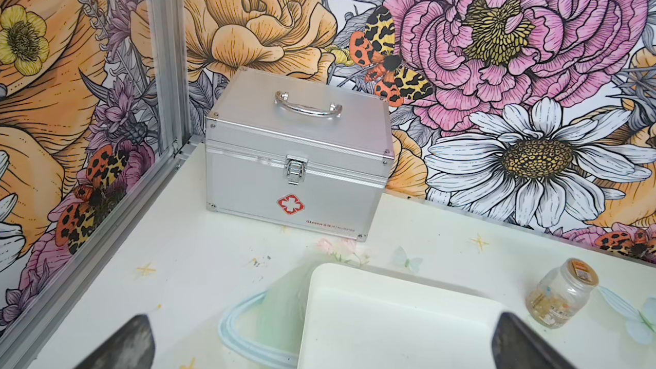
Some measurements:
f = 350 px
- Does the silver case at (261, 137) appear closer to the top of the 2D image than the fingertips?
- yes
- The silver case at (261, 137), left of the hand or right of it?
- left
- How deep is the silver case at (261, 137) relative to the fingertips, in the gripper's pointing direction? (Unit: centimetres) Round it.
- 34 cm
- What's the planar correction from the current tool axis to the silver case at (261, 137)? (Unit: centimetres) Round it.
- left: 9 cm, down: 11 cm
